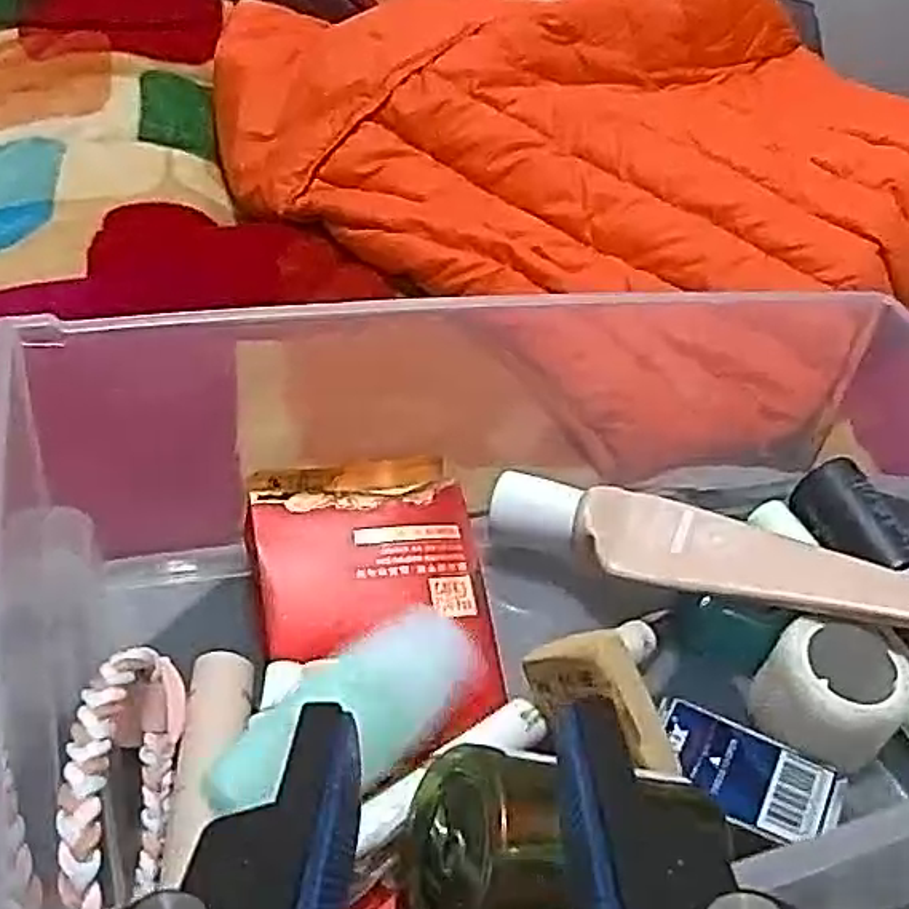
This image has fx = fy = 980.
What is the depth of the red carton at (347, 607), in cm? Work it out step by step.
True size ~ 5.3 cm
Edge pixels: (263, 621), (483, 585)
Size in pixels = sqrt((483 - 263)**2 + (621 - 585)**2) = 223 px
Distance = focal length * true size / size in pixels = 980 * 5.3 / 223 = 23.3 cm
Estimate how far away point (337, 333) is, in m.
0.230
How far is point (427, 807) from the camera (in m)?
0.174
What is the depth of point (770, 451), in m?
0.308
